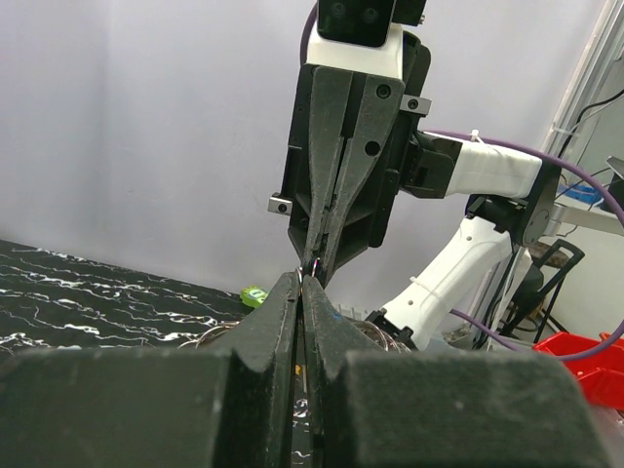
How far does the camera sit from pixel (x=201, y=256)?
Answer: 78.0 centimetres.
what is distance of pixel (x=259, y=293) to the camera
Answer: 75.8 centimetres.
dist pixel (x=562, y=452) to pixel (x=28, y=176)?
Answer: 92.8 centimetres.
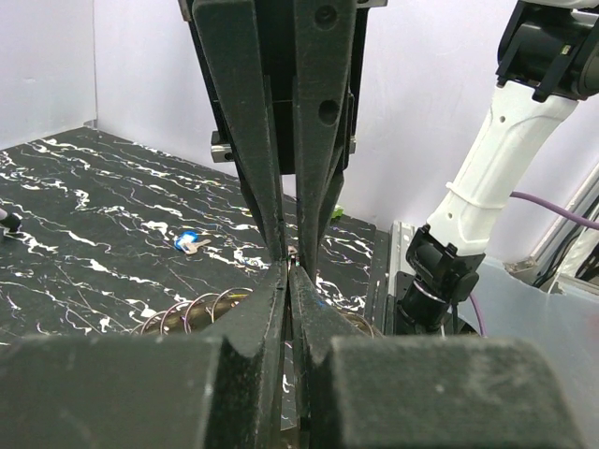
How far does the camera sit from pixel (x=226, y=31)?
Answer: 12.6 centimetres.
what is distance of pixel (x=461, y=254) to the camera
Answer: 44.7 centimetres.
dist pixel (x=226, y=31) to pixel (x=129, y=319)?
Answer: 38.1 centimetres.
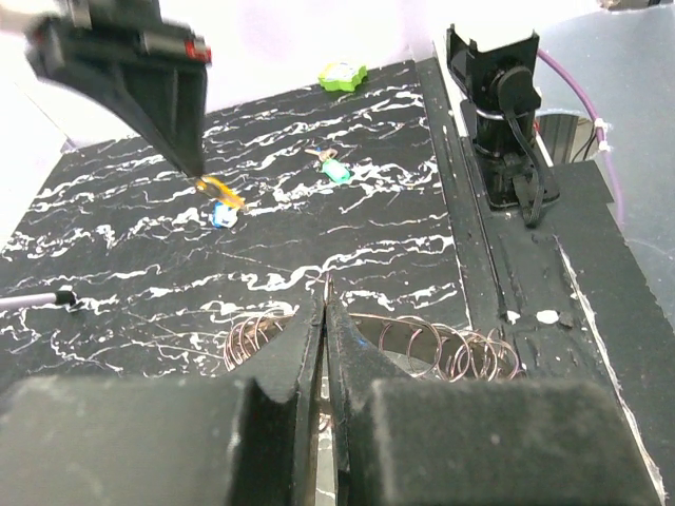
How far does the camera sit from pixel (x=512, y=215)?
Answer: 43.6 centimetres.
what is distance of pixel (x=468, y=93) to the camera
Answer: 40.8 centimetres.
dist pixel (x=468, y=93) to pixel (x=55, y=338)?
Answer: 56.4 centimetres.
